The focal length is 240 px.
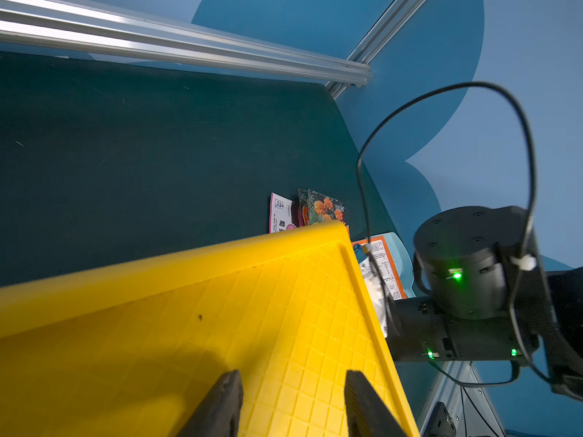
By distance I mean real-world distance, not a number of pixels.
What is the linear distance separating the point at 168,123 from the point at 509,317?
1.337 feet

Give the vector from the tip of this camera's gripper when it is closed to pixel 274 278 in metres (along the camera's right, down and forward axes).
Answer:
(-0.009, -0.027, 0.027)

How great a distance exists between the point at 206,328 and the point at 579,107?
63.5 centimetres

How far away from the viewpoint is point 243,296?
0.353 feet

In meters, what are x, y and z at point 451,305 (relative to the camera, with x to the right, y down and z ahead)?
(0.127, 0.065, 0.190)

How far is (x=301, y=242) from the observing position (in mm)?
133

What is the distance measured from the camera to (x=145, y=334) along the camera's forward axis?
0.083m

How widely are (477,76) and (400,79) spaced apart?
5.80 inches

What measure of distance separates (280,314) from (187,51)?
353 mm

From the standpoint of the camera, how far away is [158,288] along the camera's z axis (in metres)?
0.088

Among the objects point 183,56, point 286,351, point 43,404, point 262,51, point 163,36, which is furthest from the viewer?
point 262,51

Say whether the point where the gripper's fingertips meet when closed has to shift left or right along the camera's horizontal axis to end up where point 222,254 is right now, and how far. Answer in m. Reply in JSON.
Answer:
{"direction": "left", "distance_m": 0.030}

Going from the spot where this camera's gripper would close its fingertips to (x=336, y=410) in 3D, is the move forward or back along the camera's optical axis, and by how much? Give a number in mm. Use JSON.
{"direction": "forward", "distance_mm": 22}

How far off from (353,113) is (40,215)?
0.644 metres

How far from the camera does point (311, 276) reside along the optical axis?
5.27 inches

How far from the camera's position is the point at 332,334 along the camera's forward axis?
0.130 metres

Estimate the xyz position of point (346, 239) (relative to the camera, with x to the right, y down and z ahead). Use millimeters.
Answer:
(35, 13, 154)

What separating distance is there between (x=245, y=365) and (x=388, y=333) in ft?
0.612

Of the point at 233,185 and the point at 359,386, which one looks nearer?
the point at 359,386

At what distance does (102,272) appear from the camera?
0.081 metres

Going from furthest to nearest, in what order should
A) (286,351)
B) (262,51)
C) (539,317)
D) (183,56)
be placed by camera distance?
1. (262,51)
2. (183,56)
3. (539,317)
4. (286,351)

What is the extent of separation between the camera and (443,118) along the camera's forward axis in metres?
0.537

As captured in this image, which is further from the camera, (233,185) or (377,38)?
(377,38)

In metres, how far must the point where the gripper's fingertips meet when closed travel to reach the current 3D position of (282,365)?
0.017

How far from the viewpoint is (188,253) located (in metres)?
0.099

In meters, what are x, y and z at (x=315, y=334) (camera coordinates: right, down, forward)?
(0.012, 0.056, 0.123)

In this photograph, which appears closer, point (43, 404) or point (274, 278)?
point (43, 404)
